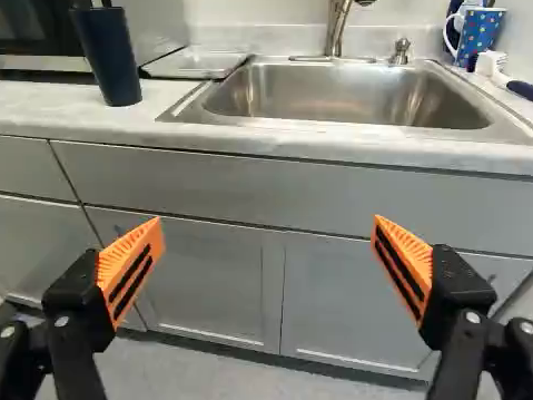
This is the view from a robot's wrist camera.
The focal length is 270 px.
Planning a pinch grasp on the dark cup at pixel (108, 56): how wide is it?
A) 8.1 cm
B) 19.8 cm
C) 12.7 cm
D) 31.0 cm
A
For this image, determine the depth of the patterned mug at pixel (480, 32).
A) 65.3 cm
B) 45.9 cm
A
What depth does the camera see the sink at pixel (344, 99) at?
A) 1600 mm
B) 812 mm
B
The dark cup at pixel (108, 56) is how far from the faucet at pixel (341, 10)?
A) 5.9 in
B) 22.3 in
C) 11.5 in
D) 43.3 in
B
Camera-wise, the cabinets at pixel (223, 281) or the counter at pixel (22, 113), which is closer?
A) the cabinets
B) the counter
B
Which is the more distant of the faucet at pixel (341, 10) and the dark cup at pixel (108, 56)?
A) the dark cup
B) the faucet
B
